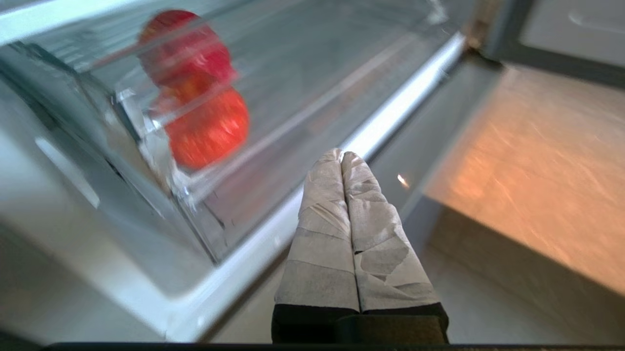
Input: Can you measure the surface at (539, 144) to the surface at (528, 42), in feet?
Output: 4ft
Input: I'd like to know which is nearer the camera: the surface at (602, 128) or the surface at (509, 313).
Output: the surface at (509, 313)
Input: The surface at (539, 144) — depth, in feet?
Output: 5ft
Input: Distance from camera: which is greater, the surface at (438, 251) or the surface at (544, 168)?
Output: the surface at (544, 168)
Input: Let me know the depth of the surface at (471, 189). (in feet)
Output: 4ft
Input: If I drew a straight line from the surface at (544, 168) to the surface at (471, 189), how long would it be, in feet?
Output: 1ft
